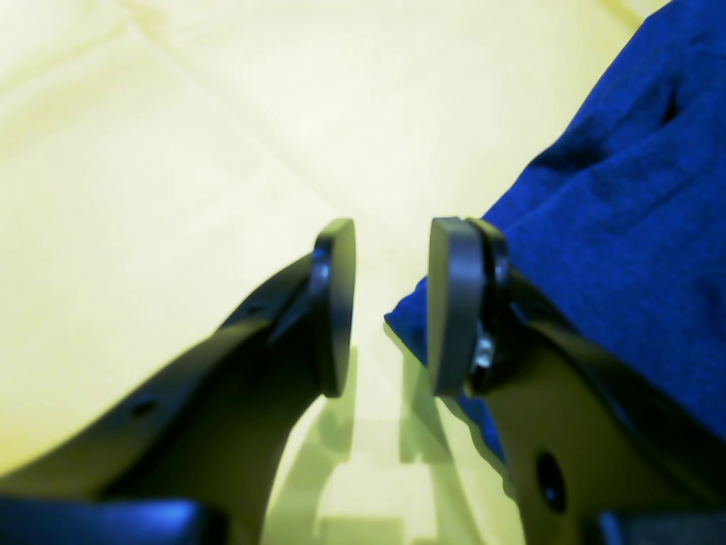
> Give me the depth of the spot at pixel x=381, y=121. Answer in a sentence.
The scene depth at the spot at pixel x=381, y=121 is 22.7 cm.
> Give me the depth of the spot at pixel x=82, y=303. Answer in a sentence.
The scene depth at the spot at pixel x=82, y=303 is 19.3 cm.
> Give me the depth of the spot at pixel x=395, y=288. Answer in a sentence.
The scene depth at the spot at pixel x=395, y=288 is 19.9 cm.
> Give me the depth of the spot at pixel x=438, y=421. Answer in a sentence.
The scene depth at the spot at pixel x=438, y=421 is 18.0 cm.
